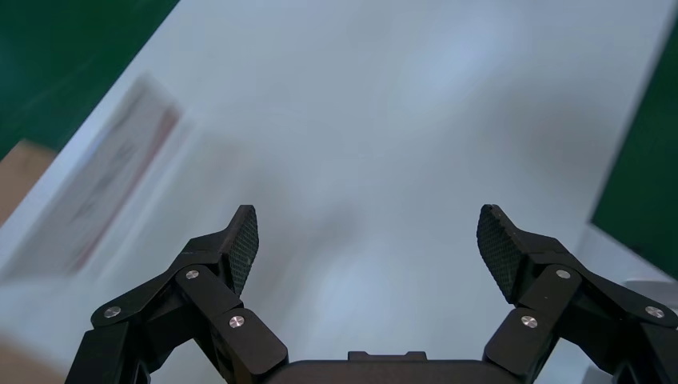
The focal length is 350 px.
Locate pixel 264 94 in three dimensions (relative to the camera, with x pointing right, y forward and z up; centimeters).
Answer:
(-7.8, 35.6, 10.5)

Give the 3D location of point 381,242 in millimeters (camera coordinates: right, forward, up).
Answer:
(45, 378, -50)

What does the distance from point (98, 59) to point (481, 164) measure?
16.37 inches

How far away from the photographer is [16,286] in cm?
28.9

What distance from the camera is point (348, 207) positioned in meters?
0.37

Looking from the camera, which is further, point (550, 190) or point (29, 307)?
point (550, 190)

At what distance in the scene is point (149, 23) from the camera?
0.33m

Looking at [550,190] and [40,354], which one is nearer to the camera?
[40,354]

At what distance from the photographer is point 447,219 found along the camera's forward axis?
401 mm

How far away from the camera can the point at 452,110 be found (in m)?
0.41

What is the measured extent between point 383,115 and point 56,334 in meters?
0.37

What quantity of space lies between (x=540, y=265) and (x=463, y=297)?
31.3 cm

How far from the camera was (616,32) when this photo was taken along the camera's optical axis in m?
0.49

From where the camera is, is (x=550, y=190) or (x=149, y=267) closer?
(x=149, y=267)

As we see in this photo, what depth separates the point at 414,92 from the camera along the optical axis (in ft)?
1.32

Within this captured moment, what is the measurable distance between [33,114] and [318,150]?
0.835 ft

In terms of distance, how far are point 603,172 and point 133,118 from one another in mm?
567

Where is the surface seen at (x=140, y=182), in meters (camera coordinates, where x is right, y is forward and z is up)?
(-0.185, 0.320, 0.012)

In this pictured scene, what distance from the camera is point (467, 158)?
1.361ft

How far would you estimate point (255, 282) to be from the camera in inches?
13.41

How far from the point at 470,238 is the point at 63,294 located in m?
0.41
